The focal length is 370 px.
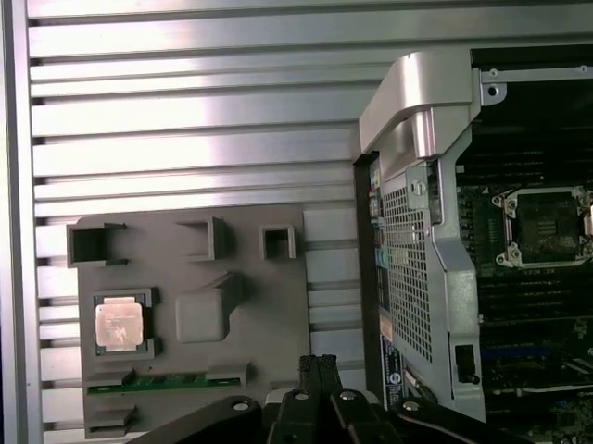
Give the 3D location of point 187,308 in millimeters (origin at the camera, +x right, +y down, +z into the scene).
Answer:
(-63, 47, 213)

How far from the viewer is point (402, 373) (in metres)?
0.339

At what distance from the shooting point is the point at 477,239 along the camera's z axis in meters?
0.341

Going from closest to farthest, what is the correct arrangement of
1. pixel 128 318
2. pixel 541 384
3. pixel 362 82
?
pixel 541 384 → pixel 128 318 → pixel 362 82

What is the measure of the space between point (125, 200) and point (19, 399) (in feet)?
0.714

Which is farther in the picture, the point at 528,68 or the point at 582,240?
the point at 582,240

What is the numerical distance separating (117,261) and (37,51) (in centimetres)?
23.0

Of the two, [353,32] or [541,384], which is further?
[353,32]

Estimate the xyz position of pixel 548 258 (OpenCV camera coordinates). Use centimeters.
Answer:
(24.0, 3.0, 34.3)

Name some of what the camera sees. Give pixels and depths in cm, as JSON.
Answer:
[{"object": "green memory stick", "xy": [168, 379], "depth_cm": 33.8}, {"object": "cpu", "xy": [121, 326], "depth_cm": 33.4}]

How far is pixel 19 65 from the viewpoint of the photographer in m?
0.361

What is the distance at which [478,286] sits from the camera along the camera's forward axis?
13.44 inches

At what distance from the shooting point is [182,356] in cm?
34.9

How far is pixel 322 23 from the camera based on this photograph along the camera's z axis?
0.366m

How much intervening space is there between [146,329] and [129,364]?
40 millimetres

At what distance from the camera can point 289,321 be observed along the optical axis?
353 mm

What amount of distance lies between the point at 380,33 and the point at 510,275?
26.8 cm

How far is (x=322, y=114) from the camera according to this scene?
0.364 m
